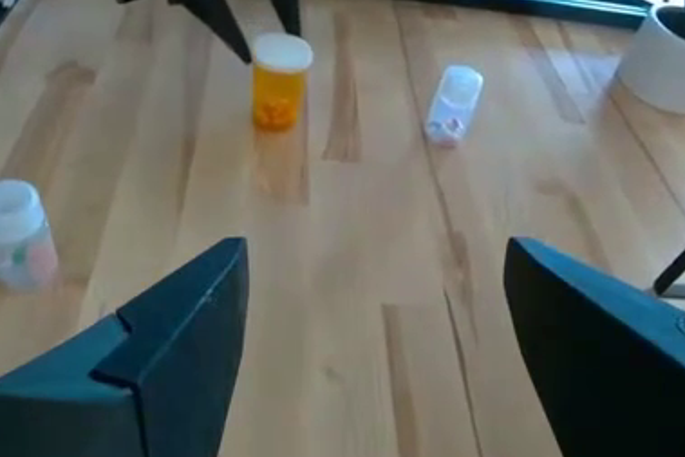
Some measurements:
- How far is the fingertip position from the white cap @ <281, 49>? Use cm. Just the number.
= 35.1
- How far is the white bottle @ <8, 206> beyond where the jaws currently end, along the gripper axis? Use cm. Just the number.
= 18.4
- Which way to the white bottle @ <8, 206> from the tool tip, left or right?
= left
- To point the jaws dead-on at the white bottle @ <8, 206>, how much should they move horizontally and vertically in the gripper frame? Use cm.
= left by 18.3; down by 6.7
